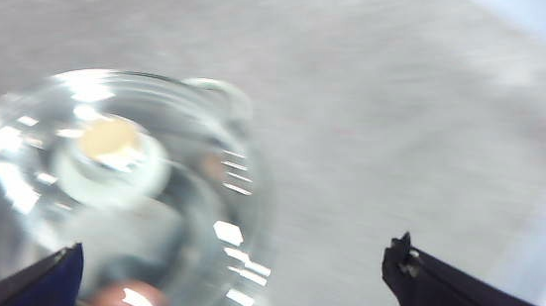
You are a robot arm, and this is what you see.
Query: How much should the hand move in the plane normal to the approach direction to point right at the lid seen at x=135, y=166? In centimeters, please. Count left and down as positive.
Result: 7, 4
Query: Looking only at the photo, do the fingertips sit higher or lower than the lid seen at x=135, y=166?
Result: lower
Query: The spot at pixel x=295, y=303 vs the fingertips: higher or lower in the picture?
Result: lower
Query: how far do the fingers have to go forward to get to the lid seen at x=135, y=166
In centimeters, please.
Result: 17
